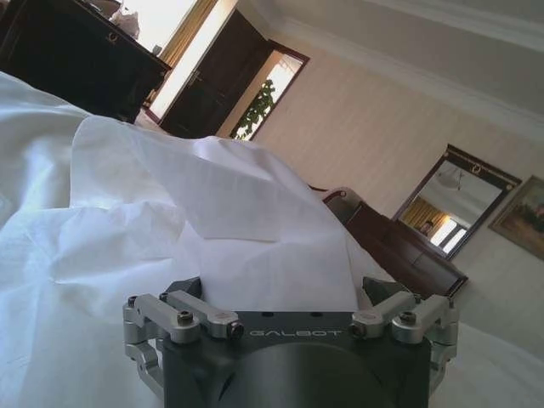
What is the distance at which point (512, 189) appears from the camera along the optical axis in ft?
9.89

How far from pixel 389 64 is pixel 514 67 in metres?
1.48

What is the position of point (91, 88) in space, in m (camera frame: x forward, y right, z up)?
(3.014, -1.621, 1.076)

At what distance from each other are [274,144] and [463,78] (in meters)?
2.27

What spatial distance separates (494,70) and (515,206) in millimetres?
1226

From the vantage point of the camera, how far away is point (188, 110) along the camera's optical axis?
4856 millimetres

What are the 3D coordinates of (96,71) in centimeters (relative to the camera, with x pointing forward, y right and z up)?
(292.2, -152.7, 119.5)

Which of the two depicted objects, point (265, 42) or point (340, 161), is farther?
point (265, 42)

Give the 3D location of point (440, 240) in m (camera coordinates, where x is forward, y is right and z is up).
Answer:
(3.236, 1.676, -0.336)

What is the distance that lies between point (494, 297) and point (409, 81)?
242.8cm

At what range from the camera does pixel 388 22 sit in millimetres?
3307

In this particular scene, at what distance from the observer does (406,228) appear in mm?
3413

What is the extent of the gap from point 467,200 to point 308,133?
78.30 inches

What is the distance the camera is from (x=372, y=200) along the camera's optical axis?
369.2 cm

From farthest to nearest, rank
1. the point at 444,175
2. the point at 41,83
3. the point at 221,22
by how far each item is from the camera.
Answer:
the point at 221,22
the point at 444,175
the point at 41,83

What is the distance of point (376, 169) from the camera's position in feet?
12.32

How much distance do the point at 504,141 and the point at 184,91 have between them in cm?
387.9

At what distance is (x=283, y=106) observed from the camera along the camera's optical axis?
4608 mm

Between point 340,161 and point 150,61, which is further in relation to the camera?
point 340,161

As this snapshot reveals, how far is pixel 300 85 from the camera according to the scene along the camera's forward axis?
4542mm

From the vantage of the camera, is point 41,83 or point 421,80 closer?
point 41,83

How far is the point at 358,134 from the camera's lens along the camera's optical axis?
155.82 inches

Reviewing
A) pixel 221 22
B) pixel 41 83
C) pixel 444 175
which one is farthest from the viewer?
pixel 221 22
